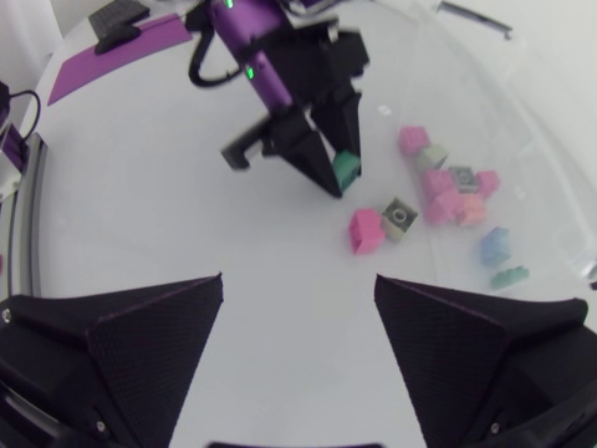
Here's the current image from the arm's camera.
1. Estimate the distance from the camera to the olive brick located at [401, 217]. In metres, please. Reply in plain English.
The estimated depth of the olive brick located at [401, 217] from the camera is 0.263 metres.
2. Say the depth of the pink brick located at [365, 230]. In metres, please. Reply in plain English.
The pink brick located at [365, 230] appears at a camera distance of 0.240 metres.
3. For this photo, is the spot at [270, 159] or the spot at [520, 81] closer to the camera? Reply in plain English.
Comparing the spot at [270, 159] with the spot at [520, 81], the nearer to the camera is the spot at [270, 159].
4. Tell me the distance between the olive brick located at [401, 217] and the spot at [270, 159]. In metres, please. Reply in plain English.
Measured in 3D, the distance from the olive brick located at [401, 217] to the spot at [270, 159] is 0.154 metres.
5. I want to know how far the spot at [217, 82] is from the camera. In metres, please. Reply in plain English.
The spot at [217, 82] is at a depth of 0.231 metres.
